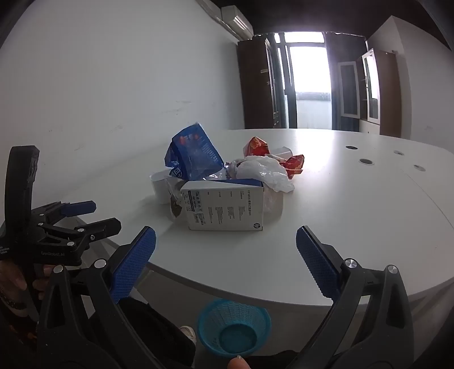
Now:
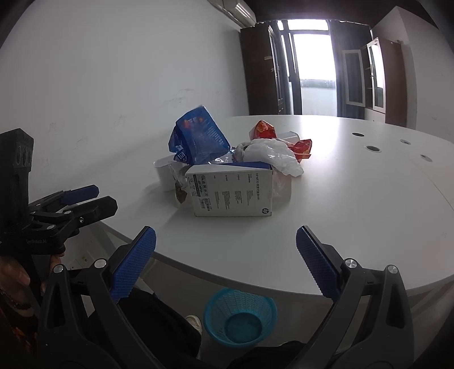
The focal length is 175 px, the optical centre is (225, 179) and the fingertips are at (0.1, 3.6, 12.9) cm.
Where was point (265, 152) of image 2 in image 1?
[257, 170]
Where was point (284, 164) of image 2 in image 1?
[275, 181]
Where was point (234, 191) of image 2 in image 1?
[227, 207]
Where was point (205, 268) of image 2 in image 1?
[198, 279]
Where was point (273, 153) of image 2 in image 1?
[265, 171]
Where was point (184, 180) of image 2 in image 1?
[179, 195]
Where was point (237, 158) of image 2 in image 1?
[230, 174]
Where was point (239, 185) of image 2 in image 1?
[231, 201]
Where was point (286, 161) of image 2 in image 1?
[277, 178]
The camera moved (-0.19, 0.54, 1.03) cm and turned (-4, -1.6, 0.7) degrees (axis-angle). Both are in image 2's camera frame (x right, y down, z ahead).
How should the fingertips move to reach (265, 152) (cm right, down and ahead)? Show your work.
Same point in image 1: (257, 170)
Lens distortion: small
Without the rotation = (257, 170) rotated by (4, 1.6, -0.7) degrees = (262, 157)
Disparity in y = 157 − 152 = 5 px, too small to triangulate
Depth ≈ 23.6 cm
Right of the camera ≈ 5.5 cm
Down from the camera ≈ -3.8 cm
From the fingertips = (right, down, depth) − fingertips = (5.5, -3.8, 23.6) − (0.1, 3.6, 12.9) = (5.4, -7.4, 10.7) cm
Between the fingers? no
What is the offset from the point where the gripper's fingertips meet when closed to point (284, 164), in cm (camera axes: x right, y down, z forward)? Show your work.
Same point in image 1: (275, 181)
Lens distortion: small
Without the rotation = (275, 181) rotated by (4, 1.6, -0.7) degrees = (280, 168)
Disparity in x = 280 − 284 = -4 px, too small to triangulate
Depth ≈ 22.9 cm
Right of the camera ≈ 8.0 cm
Down from the camera ≈ -2.1 cm
From the fingertips = (right, down, depth) − fingertips = (8.0, -2.1, 22.9) − (0.1, 3.6, 12.9) = (7.9, -5.7, 10.0) cm
Between the fingers? no
